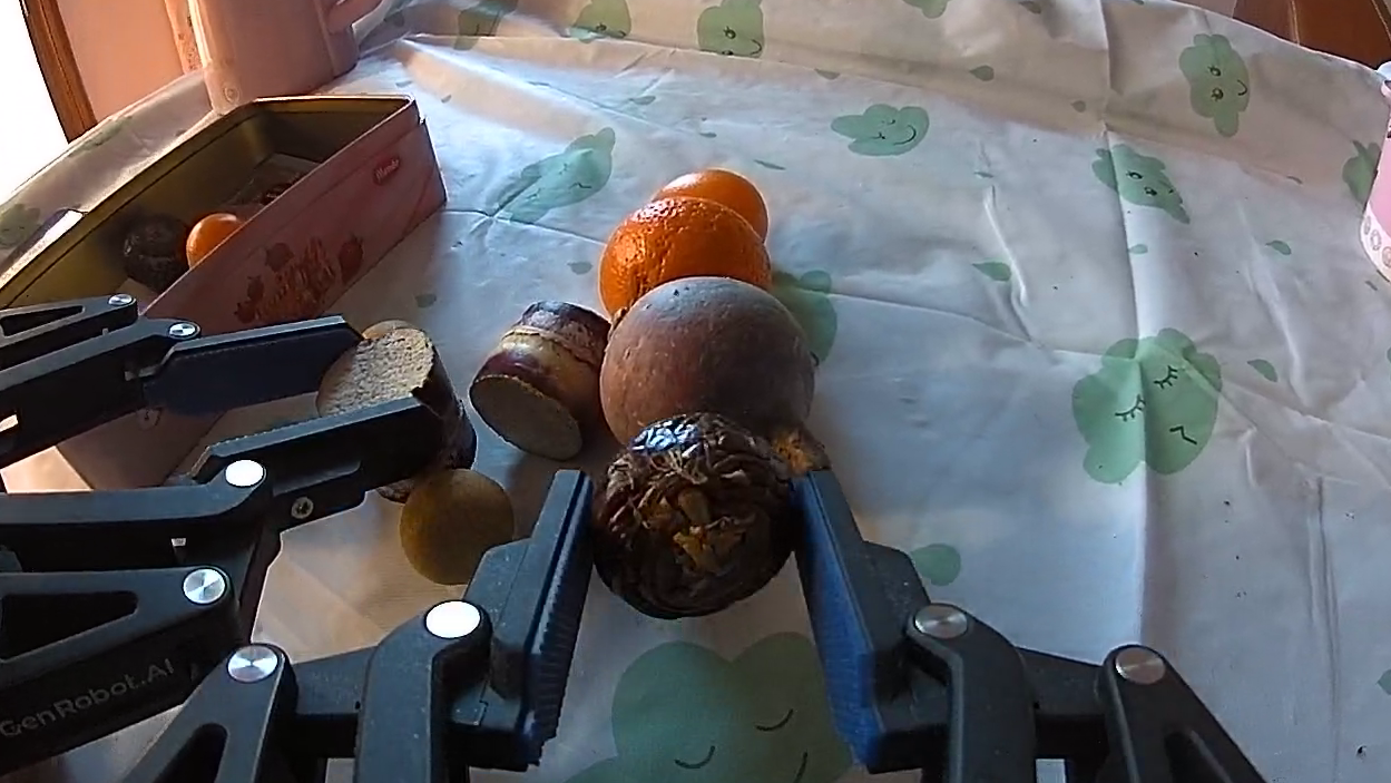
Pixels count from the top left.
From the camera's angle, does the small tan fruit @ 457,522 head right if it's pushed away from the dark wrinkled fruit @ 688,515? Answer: No.
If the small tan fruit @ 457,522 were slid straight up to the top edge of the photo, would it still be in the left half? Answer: Yes.
